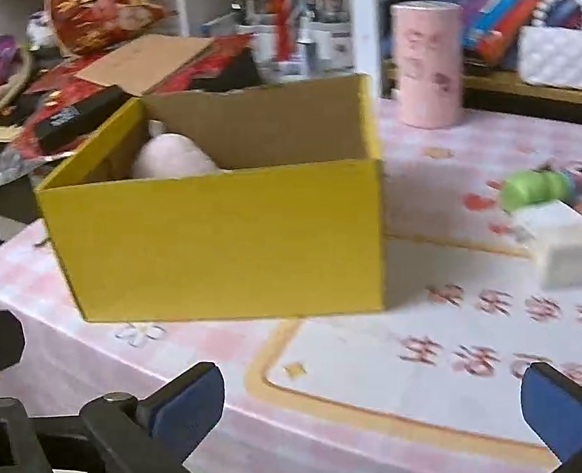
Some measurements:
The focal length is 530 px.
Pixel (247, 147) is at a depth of fifty-three centimetres.
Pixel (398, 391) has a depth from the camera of thirty-one centimetres.
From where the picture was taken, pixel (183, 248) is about thirty-six centimetres away.
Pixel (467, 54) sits seventy-six centimetres from the camera.
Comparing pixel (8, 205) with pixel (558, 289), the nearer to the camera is pixel (558, 289).
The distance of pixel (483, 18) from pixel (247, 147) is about forty-six centimetres.
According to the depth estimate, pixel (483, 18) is seventy-three centimetres from the camera.
